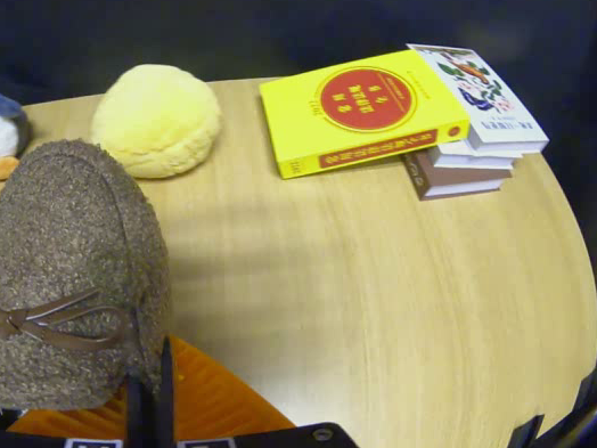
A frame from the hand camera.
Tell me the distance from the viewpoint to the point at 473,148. ~48cm.
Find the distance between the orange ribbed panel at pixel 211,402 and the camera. ~10cm.
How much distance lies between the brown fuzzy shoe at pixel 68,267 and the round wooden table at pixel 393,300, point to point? ~38cm.
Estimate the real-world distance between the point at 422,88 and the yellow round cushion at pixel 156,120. ~37cm.
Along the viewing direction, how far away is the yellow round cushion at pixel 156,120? ~39cm.
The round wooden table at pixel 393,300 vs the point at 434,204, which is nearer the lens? The round wooden table at pixel 393,300.
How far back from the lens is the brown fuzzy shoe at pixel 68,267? ~11cm.
